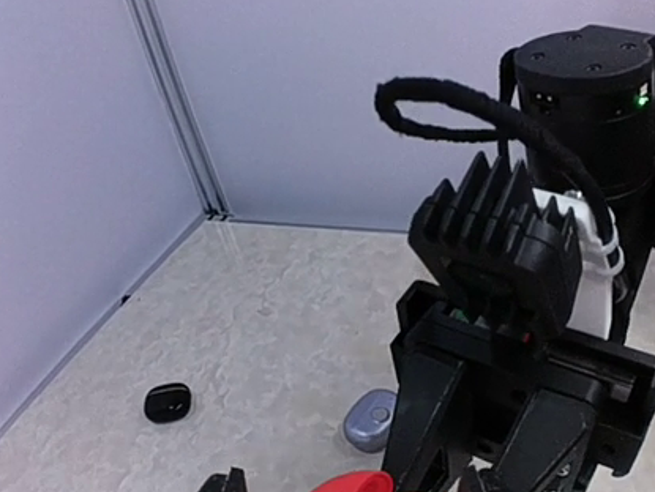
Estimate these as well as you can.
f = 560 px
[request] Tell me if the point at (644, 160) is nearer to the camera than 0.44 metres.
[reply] yep
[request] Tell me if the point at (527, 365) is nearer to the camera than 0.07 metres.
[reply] nope
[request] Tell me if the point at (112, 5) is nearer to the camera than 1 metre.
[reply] yep
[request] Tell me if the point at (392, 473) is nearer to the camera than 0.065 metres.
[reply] nope
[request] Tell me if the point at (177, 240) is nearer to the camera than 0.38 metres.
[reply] nope
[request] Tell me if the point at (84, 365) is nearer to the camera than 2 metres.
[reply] yep
